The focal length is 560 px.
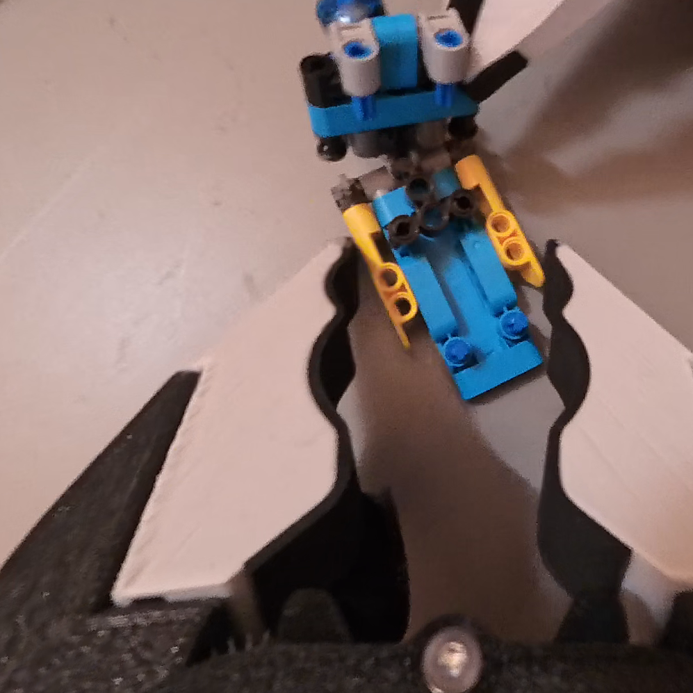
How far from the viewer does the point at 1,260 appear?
0.17 meters

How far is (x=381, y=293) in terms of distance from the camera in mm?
140

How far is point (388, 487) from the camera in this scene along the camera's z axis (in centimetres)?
14.6

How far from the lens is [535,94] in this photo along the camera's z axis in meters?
0.15

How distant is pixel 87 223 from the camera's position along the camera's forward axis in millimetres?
170

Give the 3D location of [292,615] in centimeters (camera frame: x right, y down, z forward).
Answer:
(-0.5, 2.7, 6.3)

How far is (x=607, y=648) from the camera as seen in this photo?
0.167 ft

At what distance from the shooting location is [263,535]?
0.07 metres

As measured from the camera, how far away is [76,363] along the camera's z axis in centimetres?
16.5

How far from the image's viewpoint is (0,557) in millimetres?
161

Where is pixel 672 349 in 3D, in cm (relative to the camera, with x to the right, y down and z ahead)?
(5.6, 0.0, 8.7)

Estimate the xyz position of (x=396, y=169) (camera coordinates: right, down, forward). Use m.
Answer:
(0.013, -0.043, 0.133)
